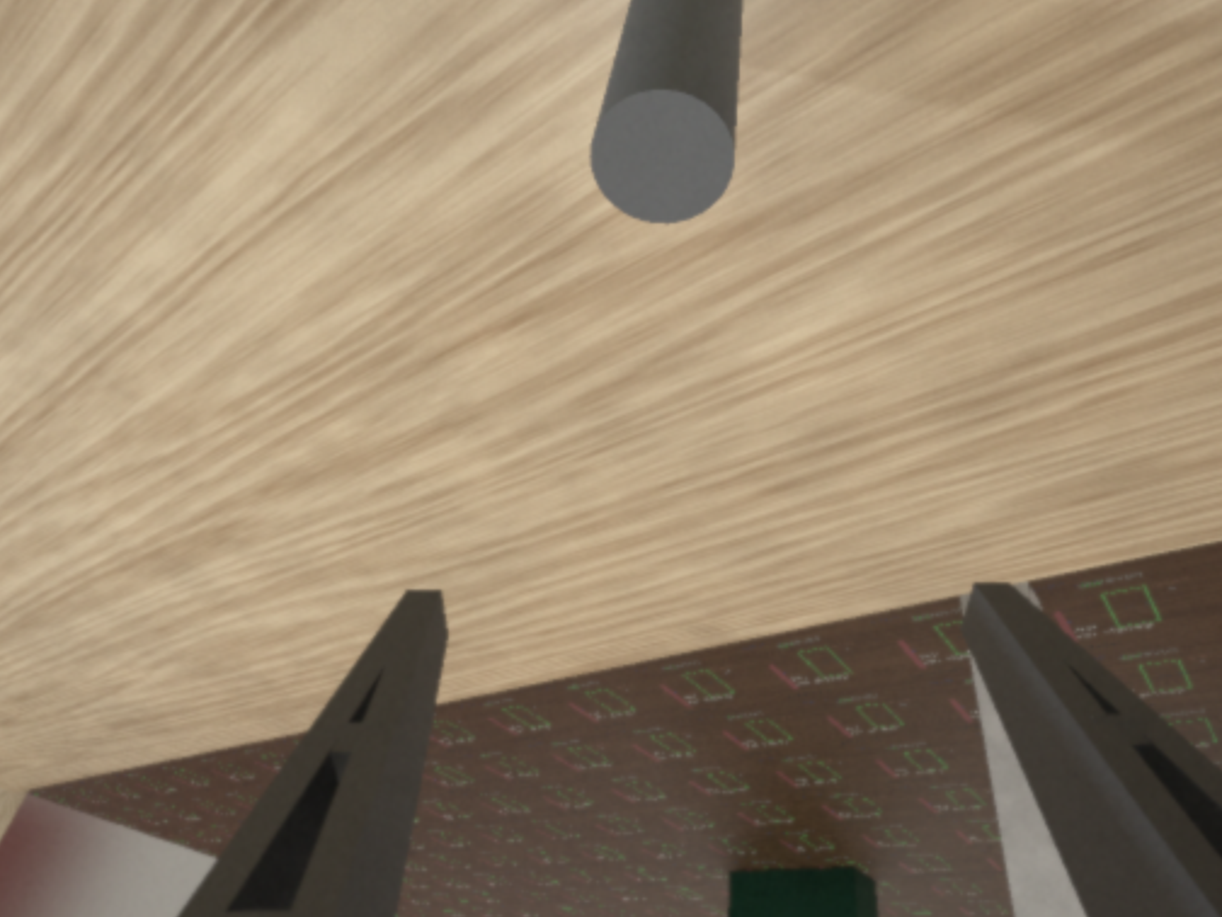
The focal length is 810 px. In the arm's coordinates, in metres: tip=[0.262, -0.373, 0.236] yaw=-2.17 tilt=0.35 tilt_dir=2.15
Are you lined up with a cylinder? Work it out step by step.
Cylinder: at (672, 86)
Going straight down, the gripper lands at: (737, 46)
Offset right in the picture ~ -0.010 m
Offset up in the picture ~ 0.021 m, after correcting for the viewing angle (in raw pixels, the point is below the landing spot)
Picture right, in the arm's axes = (cos(yaw), sin(yaw)) = (cos(-2.17), sin(-2.17)) = (-0.564, -0.826)
Picture up, in the arm's axes = (-sin(yaw), cos(yaw)) = (0.826, -0.564)
Move = offset right * picture right + offset up * picture up = -0.010 * (-0.564, -0.826) + 0.021 * (0.826, -0.564) = (0.023, -0.004) m
New position = tip + move = (0.262, -0.373) + (0.023, -0.004) = (0.285, -0.377) m
Length of the move = sqrt(0.023**2 + (-0.004)**2) = 0.023 m
Lined up (within 0.02 m)? 0.023 >= 0.02, so no
